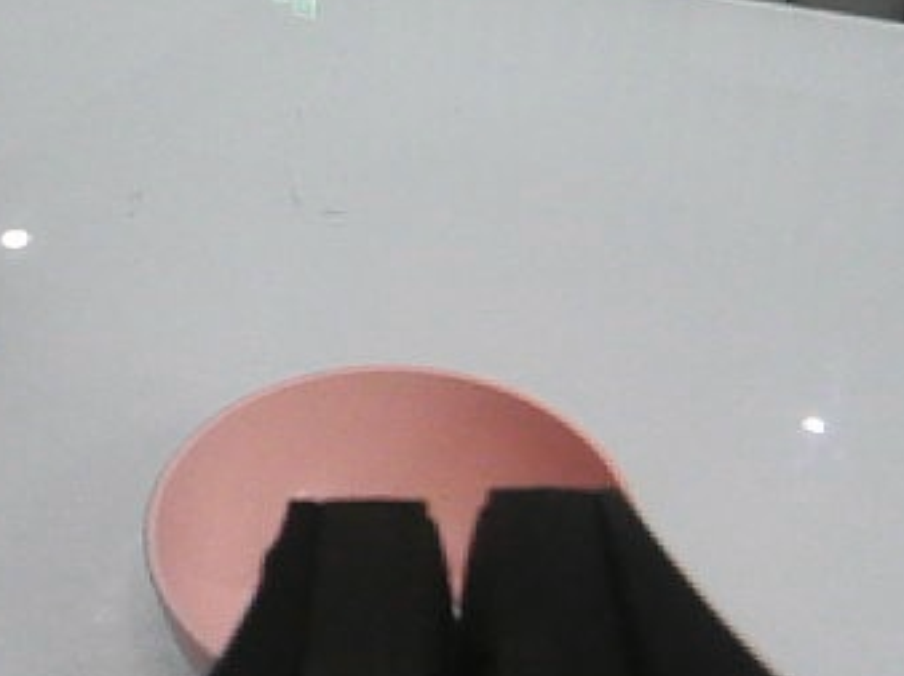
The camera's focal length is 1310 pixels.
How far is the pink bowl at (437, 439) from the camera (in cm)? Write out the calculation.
Actual size ~ 13.5 cm
Opposite edges: (147, 554), (570, 425)
Size in pixels = sqrt((570 - 147)**2 + (554 - 425)**2) = 442 px
Distance from the camera = focal length * actual size / size in pixels = 1310 * 13.5 / 442 = 40.0 cm
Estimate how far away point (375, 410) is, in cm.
42.5
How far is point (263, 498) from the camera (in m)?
0.409
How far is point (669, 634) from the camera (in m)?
0.093
